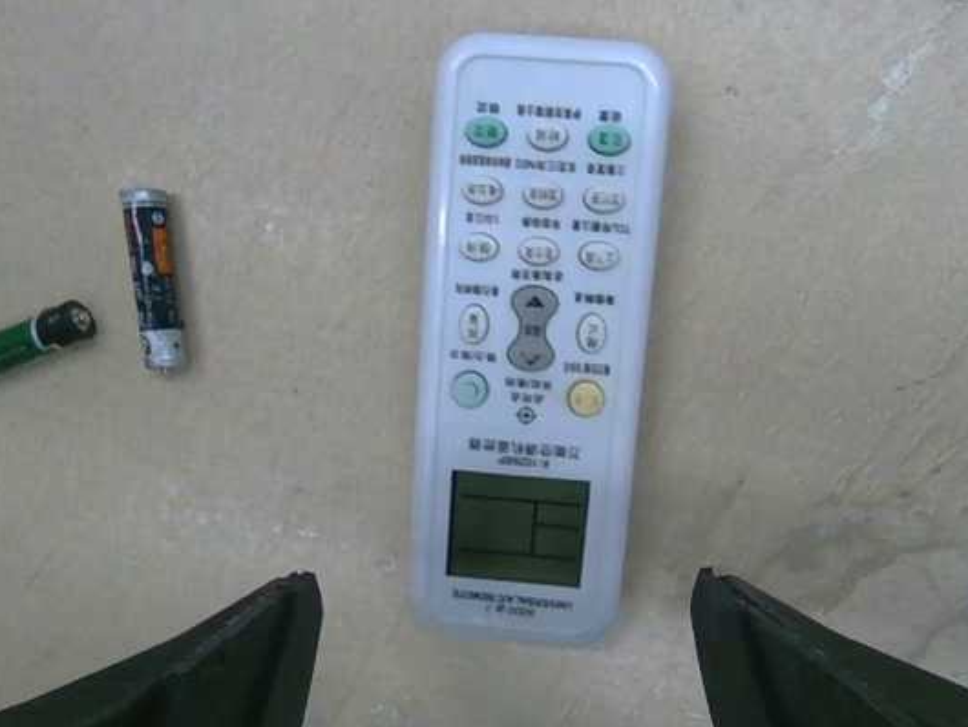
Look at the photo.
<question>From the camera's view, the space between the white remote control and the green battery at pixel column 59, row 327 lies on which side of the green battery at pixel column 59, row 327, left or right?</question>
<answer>Right.</answer>
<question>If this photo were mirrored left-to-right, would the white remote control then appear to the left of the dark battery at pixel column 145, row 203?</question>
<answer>Yes.</answer>
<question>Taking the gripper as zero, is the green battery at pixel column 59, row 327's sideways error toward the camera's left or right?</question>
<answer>Left.</answer>
